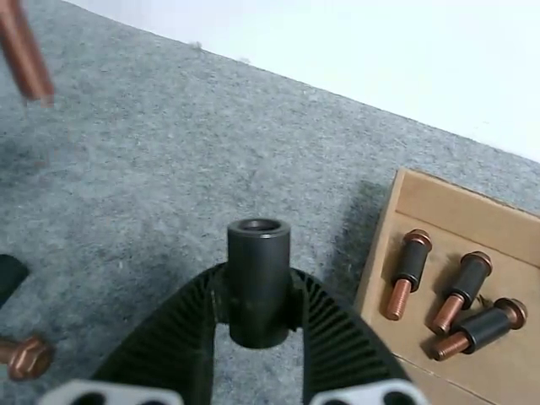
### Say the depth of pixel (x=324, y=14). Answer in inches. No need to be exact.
16 inches

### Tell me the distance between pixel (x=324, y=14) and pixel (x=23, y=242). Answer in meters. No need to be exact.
0.34 meters

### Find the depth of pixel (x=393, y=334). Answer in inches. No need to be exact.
9 inches

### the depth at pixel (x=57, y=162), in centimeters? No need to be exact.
27 centimeters

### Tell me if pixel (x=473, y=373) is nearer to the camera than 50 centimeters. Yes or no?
Yes

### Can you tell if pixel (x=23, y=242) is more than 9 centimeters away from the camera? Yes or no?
Yes

